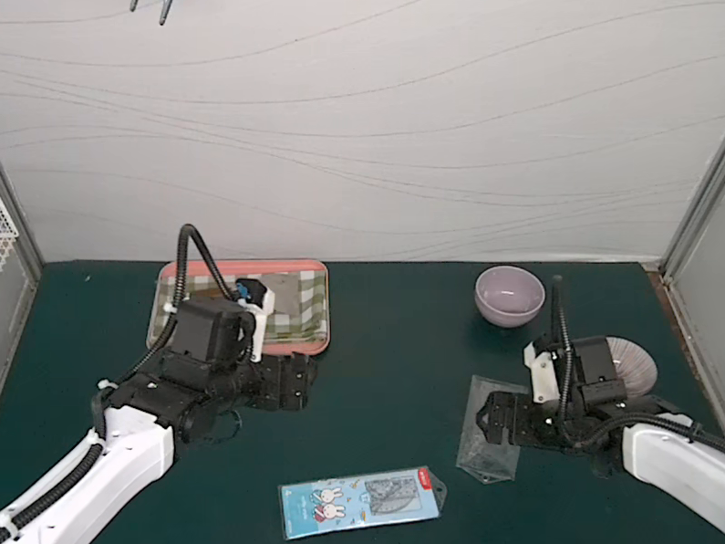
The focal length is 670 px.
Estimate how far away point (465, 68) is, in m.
0.98
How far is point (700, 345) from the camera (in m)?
1.18
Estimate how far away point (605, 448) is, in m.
0.67
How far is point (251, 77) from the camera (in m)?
0.99
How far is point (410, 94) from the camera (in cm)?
101.7
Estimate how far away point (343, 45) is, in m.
0.95
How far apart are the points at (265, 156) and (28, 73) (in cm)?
36.6
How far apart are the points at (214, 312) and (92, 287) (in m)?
0.66
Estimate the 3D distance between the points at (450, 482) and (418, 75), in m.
0.60
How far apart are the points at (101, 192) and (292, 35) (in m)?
0.43
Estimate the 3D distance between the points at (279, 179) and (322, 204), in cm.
8.6
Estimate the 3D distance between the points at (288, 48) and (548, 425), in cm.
62.3
